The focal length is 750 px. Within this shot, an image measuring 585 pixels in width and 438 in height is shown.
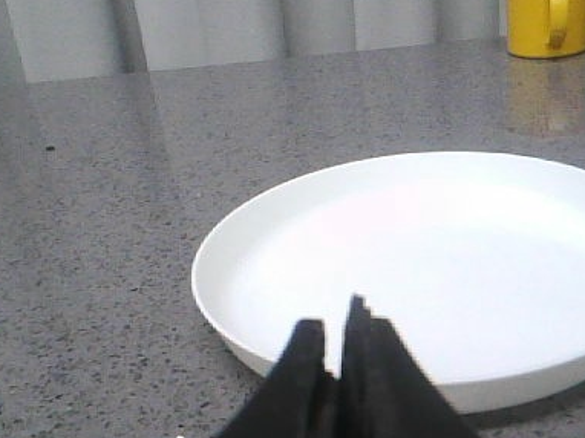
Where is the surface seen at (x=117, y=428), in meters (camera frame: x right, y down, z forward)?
(-0.055, 0.066, 0.246)

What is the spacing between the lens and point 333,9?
0.691 m

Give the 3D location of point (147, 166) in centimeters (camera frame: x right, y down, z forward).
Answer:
(-8.9, -3.3, 47.3)

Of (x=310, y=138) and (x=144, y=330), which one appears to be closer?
(x=144, y=330)

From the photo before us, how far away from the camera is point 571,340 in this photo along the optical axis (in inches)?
9.88

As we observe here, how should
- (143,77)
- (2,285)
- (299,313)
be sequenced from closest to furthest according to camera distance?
(299,313) → (2,285) → (143,77)

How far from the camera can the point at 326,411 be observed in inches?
4.04

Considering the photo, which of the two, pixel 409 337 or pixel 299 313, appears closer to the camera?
pixel 409 337

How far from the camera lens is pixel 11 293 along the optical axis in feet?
1.115

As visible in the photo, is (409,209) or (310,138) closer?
(409,209)

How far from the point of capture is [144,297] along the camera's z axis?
321mm

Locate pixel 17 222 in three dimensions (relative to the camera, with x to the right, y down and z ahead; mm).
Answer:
(-146, 2, 415)

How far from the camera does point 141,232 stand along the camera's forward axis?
383mm

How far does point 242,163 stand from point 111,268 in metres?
0.134

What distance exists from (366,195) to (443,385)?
0.549 feet

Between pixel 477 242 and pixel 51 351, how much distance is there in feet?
0.586

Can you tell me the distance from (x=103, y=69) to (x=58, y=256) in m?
0.391

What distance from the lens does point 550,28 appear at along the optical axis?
0.566 metres

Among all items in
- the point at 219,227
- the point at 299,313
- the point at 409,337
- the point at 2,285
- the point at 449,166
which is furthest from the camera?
the point at 449,166

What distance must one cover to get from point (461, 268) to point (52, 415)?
0.162 metres

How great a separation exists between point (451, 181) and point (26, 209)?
23.4 cm

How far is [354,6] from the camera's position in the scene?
2.246ft

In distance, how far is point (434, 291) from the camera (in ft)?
0.961
